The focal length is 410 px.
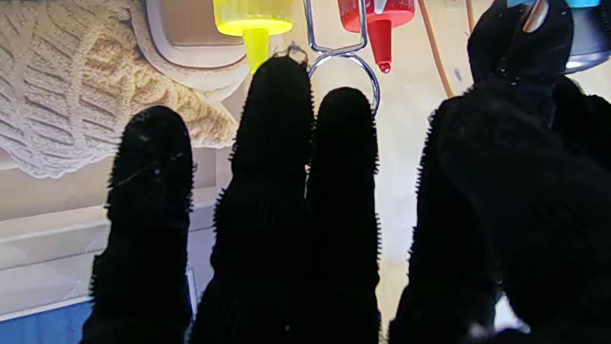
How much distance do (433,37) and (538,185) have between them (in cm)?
56.8

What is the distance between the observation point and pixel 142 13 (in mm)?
417

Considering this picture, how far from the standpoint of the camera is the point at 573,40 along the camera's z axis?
143 millimetres

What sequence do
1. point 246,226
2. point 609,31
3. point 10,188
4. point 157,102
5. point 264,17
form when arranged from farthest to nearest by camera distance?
1. point 157,102
2. point 10,188
3. point 264,17
4. point 609,31
5. point 246,226

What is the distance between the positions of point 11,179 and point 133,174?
32.9 centimetres

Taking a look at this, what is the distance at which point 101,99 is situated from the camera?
0.386 m

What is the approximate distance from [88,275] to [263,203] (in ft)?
1.134

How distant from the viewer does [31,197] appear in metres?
0.359

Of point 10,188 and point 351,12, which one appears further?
point 10,188

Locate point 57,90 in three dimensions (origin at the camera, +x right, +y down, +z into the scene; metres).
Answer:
(-0.220, -0.073, 0.373)

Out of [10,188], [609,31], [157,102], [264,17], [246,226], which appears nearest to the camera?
[246,226]

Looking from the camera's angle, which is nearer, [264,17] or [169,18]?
[264,17]

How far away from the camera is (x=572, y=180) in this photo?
0.191 ft

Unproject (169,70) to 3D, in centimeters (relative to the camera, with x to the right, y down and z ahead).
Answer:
(-13.8, -10.4, 41.8)

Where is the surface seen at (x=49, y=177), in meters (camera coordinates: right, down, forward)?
(-0.217, 0.003, 0.366)

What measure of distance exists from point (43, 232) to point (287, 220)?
348mm

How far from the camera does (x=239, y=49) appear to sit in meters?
0.443

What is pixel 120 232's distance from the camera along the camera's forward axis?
0.313 feet

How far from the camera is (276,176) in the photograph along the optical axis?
0.092m

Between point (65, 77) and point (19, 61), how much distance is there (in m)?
0.036

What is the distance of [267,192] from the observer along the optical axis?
0.294ft

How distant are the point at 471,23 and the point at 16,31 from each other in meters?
0.574

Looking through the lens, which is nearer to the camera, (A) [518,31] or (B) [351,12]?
(A) [518,31]
